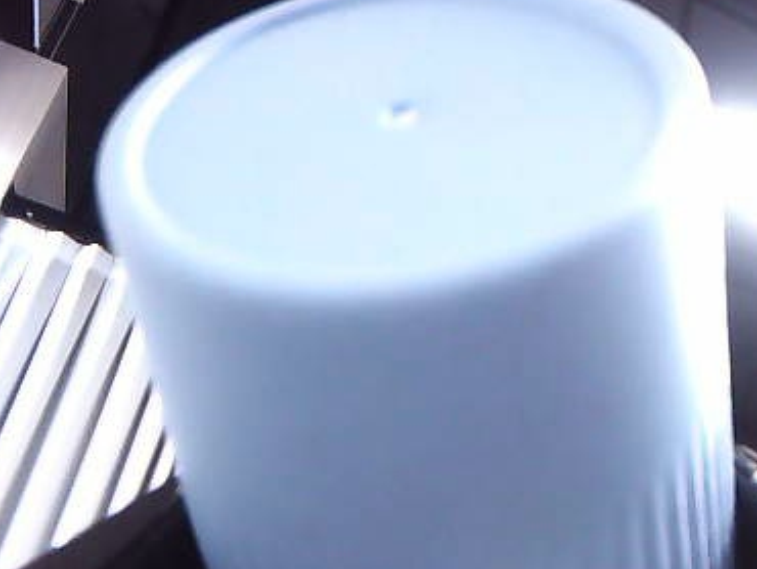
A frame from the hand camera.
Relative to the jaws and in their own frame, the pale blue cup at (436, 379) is 0.3cm left, 3.8cm up and 4.4cm back.
